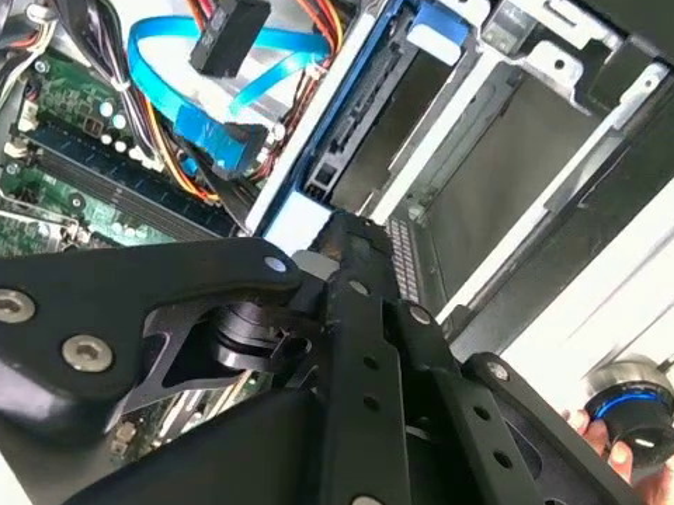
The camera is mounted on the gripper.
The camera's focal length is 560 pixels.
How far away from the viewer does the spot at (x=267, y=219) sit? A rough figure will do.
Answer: around 21 cm
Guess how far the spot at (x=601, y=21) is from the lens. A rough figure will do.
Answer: around 16 cm
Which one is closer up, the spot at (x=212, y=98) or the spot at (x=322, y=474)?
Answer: the spot at (x=322, y=474)
